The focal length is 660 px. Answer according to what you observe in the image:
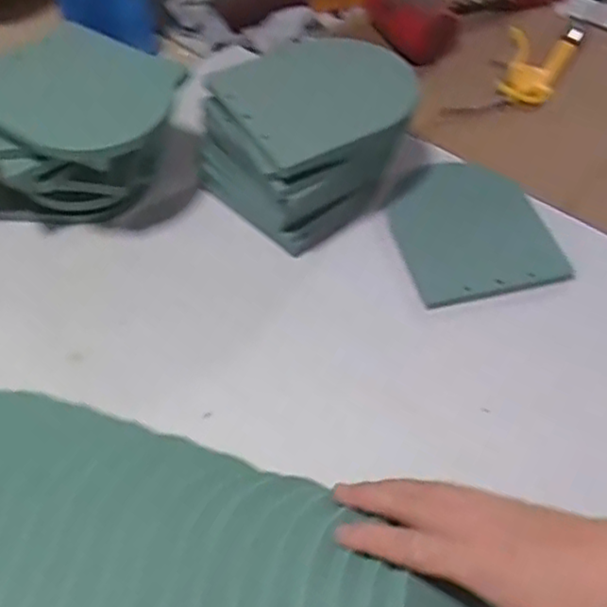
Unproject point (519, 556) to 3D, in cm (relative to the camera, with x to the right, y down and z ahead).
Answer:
(11.4, 13.4, 35.6)

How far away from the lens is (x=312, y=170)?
0.569 meters

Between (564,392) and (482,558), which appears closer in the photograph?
(482,558)

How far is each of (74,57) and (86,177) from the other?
5.57 inches

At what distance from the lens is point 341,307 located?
621 mm

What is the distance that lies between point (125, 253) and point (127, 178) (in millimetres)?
73

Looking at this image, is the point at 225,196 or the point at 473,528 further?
the point at 225,196

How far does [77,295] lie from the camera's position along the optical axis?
24.67 inches

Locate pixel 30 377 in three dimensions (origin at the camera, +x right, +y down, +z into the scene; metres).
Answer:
(-0.242, 0.065, 0.581)

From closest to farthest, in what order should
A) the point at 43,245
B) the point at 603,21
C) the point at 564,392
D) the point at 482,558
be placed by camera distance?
the point at 482,558
the point at 564,392
the point at 43,245
the point at 603,21

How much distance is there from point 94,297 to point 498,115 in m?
0.567

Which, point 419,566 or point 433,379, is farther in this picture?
point 433,379

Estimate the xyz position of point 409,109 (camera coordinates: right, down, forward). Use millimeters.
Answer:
(119, -218, 745)

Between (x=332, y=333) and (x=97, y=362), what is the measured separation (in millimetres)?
215

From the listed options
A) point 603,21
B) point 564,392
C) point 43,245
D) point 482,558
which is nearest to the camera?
point 482,558

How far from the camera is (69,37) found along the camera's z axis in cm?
64.2

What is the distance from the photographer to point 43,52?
65.5 cm

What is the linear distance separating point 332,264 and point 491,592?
35.6cm

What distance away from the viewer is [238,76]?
87.8cm

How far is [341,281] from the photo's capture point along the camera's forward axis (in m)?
0.632

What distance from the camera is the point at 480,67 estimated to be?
897 millimetres

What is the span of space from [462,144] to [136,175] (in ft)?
1.613

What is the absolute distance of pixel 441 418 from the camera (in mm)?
584
